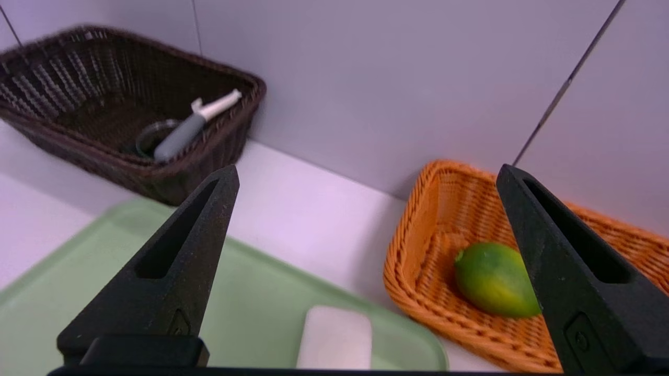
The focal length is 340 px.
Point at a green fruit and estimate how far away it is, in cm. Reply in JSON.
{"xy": [493, 279], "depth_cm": 30.0}
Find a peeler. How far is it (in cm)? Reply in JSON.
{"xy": [191, 127], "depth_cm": 37.6}
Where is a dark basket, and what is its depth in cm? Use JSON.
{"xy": [62, 62], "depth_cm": 44.6}
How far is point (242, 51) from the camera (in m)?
0.41
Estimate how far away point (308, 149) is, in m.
0.47
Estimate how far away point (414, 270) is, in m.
0.35
